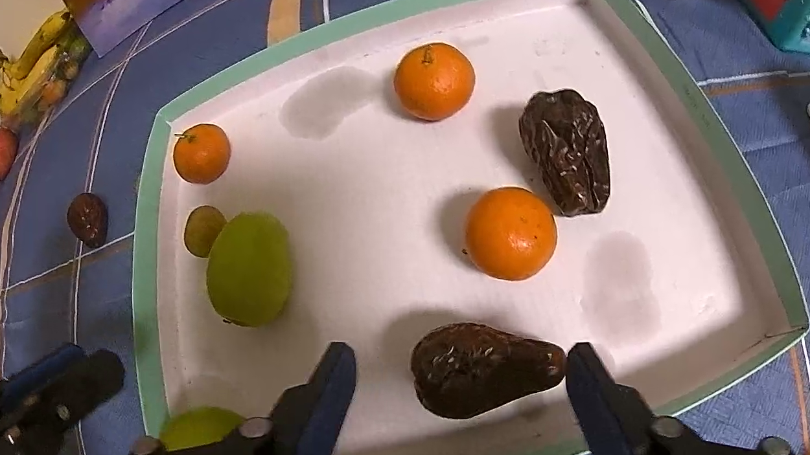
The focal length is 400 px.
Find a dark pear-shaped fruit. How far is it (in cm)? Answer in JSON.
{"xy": [486, 369], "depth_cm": 12.2}
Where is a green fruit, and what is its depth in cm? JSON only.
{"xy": [249, 269], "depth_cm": 14.2}
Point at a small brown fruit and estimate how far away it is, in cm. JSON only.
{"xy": [202, 230], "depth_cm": 16.7}
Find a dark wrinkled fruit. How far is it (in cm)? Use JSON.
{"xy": [565, 153], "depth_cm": 15.0}
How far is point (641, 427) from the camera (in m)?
0.07
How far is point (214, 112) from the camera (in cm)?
21.0
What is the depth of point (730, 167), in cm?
14.7
